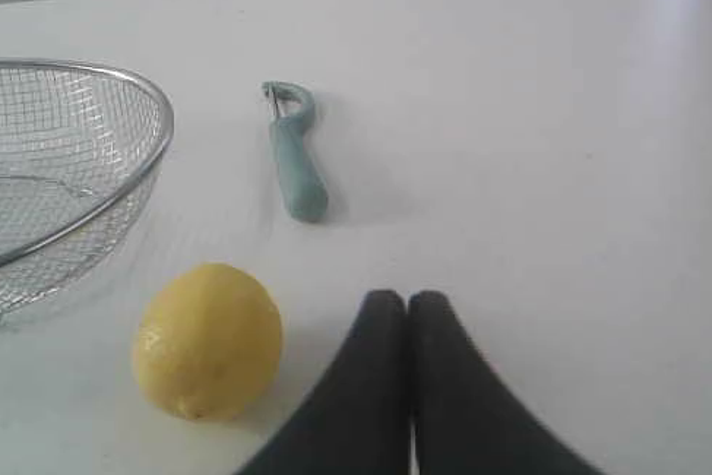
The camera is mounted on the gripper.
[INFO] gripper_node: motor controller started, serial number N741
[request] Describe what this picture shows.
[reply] A yellow lemon, a teal peeler and a wire mesh basket sit on a white surface, with dark gripper fingers at the bottom edge.
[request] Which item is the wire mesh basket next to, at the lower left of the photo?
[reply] The lemon.
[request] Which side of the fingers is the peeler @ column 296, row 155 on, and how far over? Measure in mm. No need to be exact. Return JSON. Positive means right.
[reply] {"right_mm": -59}
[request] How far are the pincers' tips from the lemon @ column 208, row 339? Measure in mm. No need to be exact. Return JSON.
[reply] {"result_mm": 176}
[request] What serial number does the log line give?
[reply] The log line gives the serial number N741.
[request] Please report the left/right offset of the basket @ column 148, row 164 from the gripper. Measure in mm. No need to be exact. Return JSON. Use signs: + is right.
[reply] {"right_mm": -118}
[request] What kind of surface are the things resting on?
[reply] A plain white surface.
